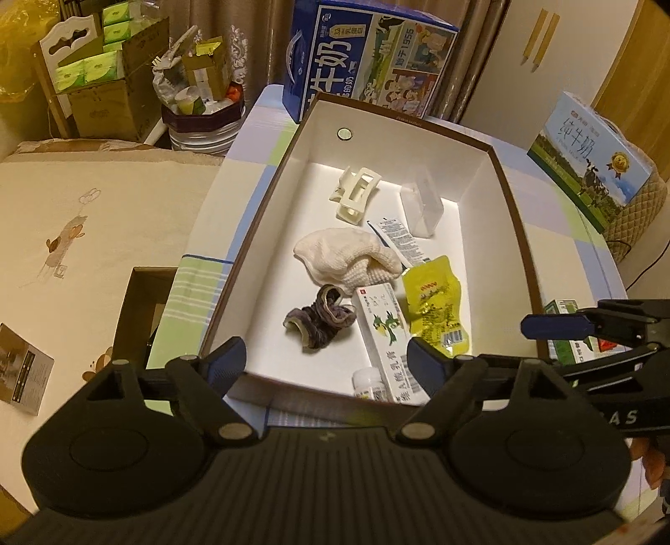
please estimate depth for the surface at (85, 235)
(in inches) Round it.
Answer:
24 in
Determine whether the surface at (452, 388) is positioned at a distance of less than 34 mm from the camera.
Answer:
nope
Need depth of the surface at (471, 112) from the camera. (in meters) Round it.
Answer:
1.27 m
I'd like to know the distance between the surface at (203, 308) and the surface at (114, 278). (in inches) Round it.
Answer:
17 in
